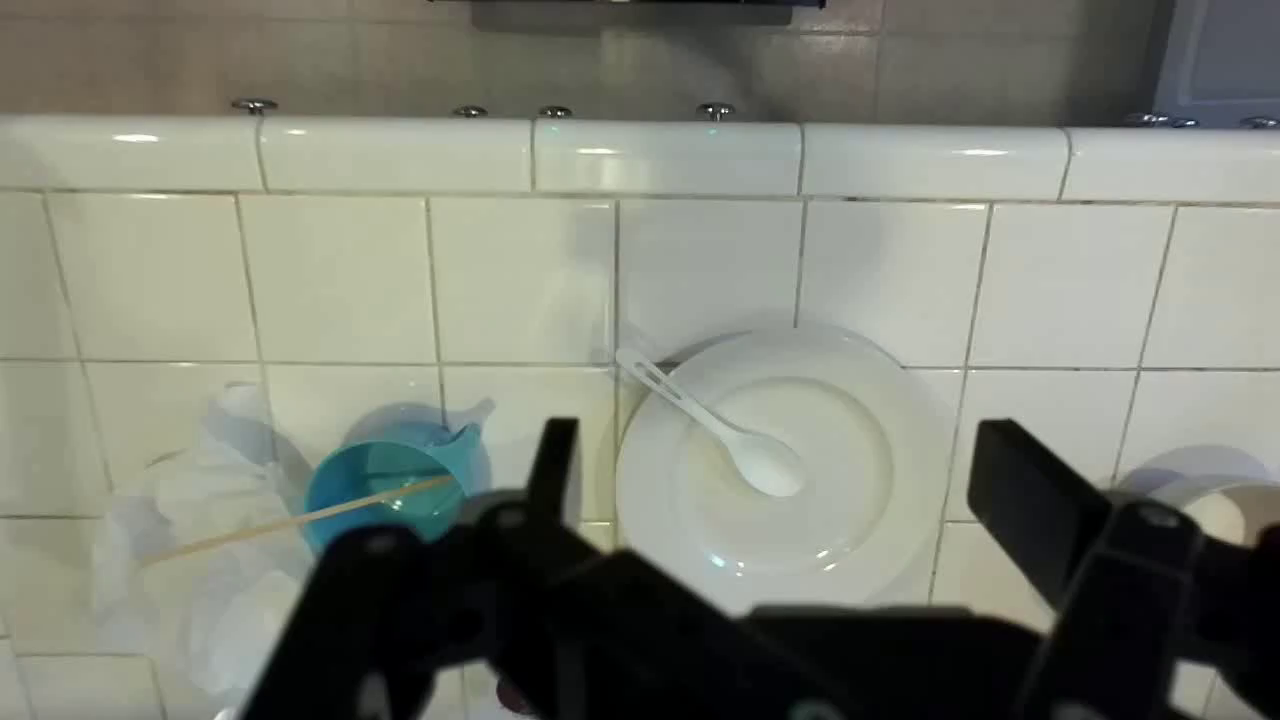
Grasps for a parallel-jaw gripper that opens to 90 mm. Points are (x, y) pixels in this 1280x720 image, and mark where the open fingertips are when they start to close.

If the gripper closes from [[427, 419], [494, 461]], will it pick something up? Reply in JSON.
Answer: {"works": true}

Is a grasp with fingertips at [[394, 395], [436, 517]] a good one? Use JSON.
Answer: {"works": false, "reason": "slips"}

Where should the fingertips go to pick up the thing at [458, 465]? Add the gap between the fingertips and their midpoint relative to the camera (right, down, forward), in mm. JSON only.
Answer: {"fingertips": [[430, 407], [495, 481]], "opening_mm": 60, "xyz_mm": [-108, 51, 441]}

